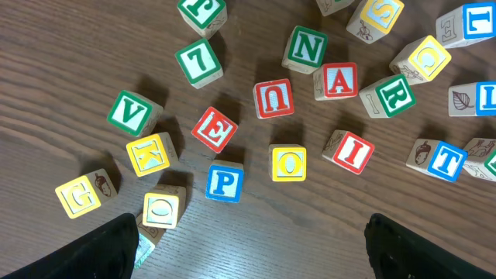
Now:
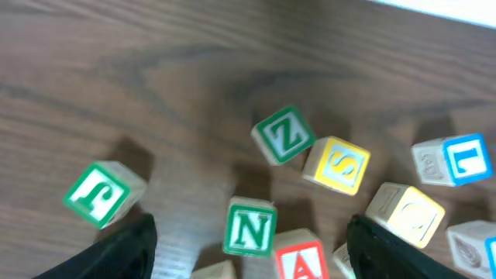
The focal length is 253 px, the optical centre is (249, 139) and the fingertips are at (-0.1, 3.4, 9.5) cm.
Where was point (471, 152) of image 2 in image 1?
[485, 15]
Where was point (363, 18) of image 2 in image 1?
out of view
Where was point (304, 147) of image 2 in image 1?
out of view
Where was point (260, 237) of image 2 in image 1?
[314, 53]
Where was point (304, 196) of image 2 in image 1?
[344, 43]
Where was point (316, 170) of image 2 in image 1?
[361, 11]
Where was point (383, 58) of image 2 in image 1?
out of view
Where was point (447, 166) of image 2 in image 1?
[463, 23]
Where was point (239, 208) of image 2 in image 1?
[301, 31]
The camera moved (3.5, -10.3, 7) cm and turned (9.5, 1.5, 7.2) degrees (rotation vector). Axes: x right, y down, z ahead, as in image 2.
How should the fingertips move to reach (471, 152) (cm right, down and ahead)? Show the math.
Match in image 1: (485, 15)
Lens distortion: small
With the camera's turn undone = (485, 15) rotated by (-9.5, -1.5, -7.2) degrees = (444, 41)
Parallax in y = 41 − 152 = -111 px
Pixels from centre = 41 − 139 = -98 px
Depth = (focal length × move down − pixels from centre × move ahead) ÷ parallax = (253 × (-10.3) − (-98) × 7) ÷ (-111) = (-2605.9 − (-686)) ÷ (-111) = -1919.9 ÷ (-111) = 17.3 cm
Right of the camera ≈ 15.4 cm
Down from the camera ≈ 0.9 cm
Offset = (right, down, depth) − fingertips = (15.4, 0.9, 17.3) − (-0.1, 3.4, 9.5) = (15.5, -2.5, 7.8) cm
If I closed now, would that point be between the fingertips? no
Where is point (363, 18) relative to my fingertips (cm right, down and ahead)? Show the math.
Match in image 1: out of view, so can't triangulate
Depth ≈ 20.6 cm
Right of the camera = (x − centre x) × depth ÷ focal length = (363 − 249) × 20.6 ÷ 253 = 9.3 cm
Down from the camera = (y − centre y) × depth ÷ focal length = (18 − 139) × 20.6 ÷ 253 = -9.9 cm
Offset = (right, down, depth) − fingertips = (9.3, -9.9, 20.6) − (-0.1, 3.4, 9.5) = (9.4, -13.3, 11.1) cm
If I closed now, would that point be between the fingertips? no
